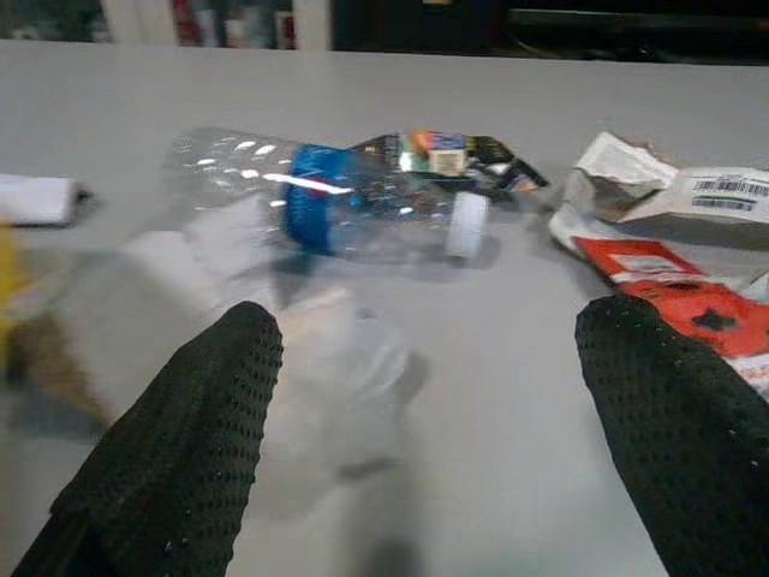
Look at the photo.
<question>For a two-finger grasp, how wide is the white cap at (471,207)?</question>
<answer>0.015 m.</answer>
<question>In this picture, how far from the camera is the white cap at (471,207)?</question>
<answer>0.218 m.</answer>
